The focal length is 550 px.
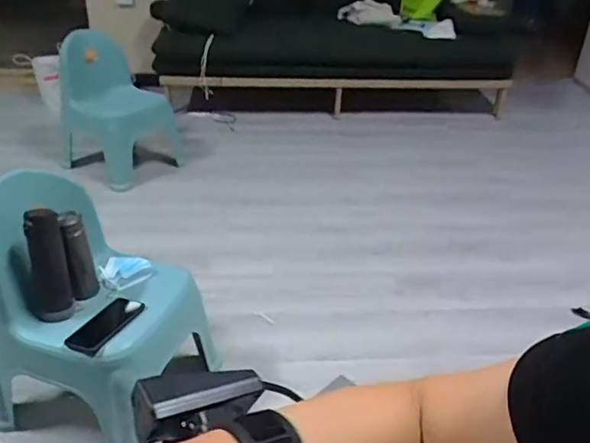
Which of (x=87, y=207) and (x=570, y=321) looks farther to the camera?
(x=570, y=321)

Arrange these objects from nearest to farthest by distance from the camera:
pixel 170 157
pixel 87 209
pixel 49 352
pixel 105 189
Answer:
pixel 49 352 → pixel 87 209 → pixel 105 189 → pixel 170 157

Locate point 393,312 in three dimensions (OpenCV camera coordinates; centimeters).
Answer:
(31.7, 29.2, 178.9)

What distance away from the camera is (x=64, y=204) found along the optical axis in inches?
45.87

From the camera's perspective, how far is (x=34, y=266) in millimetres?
1130

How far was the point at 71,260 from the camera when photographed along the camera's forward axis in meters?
1.191

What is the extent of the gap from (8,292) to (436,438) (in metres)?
1.040

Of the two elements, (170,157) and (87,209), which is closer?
(87,209)

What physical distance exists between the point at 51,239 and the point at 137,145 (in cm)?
142.7

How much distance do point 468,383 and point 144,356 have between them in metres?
1.148

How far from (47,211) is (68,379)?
1.142ft

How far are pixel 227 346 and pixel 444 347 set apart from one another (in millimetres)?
677

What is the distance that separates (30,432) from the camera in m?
1.289

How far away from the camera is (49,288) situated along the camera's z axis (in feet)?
3.813

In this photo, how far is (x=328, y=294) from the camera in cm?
185.2

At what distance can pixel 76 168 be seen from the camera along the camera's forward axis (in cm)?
251.6

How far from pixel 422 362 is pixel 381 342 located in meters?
0.132

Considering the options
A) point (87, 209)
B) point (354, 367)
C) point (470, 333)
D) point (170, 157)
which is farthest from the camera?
point (170, 157)

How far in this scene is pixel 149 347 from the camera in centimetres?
135.2

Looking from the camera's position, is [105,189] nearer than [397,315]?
No

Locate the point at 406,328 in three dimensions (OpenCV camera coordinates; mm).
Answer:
(356, 339, 1760)

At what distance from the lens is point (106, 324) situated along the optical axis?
4.169 ft

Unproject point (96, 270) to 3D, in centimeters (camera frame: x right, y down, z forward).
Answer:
(-46.3, 11.3, 129.3)
